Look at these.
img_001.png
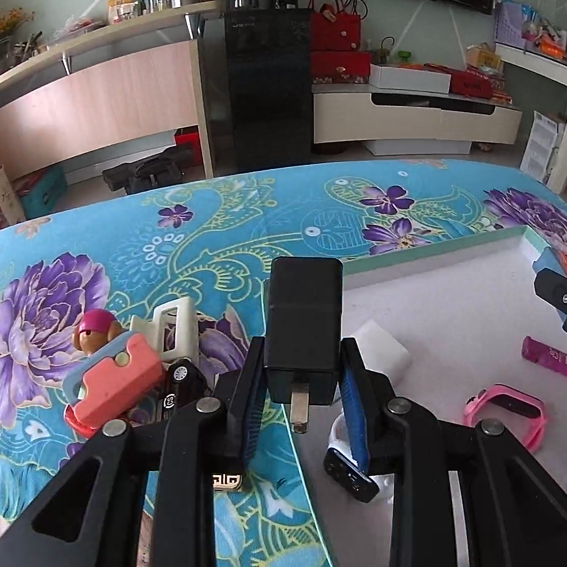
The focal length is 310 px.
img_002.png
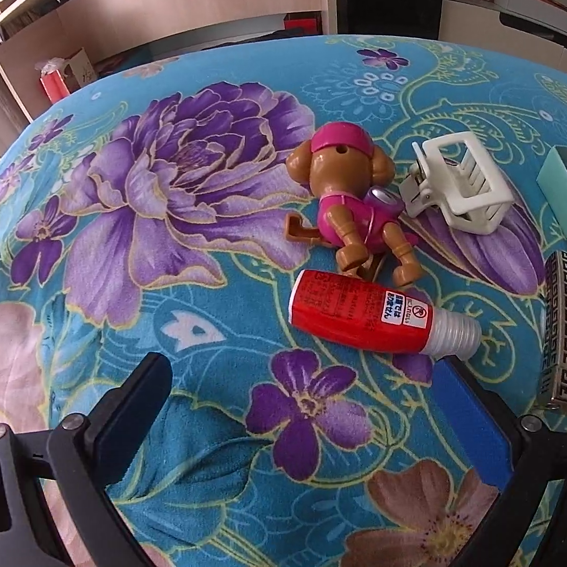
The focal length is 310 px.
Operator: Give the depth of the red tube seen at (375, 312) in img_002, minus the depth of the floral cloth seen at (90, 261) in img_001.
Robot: -18.1 centimetres
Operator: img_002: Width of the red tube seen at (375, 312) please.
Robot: around 2.3 centimetres
